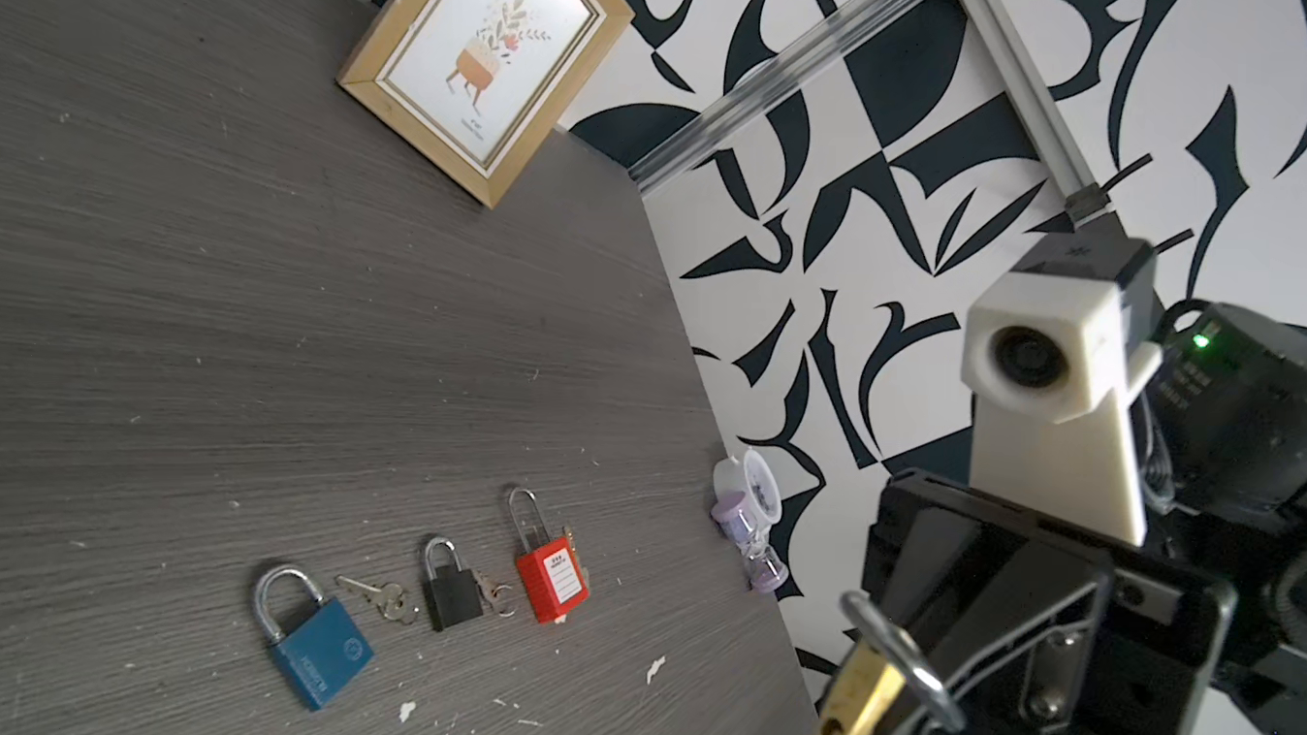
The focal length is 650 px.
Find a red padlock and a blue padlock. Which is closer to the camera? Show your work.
Red padlock: at (550, 567), depth ~ 44.5 cm
Blue padlock: at (323, 653), depth ~ 30.7 cm
Depths: 30.7 < 44.5
Closer to the camera: blue padlock
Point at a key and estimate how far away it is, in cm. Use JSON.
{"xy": [388, 596], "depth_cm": 36.0}
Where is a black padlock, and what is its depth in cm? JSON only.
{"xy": [453, 596], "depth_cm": 38.4}
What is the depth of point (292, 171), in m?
0.414
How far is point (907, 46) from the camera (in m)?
0.775
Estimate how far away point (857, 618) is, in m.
0.166
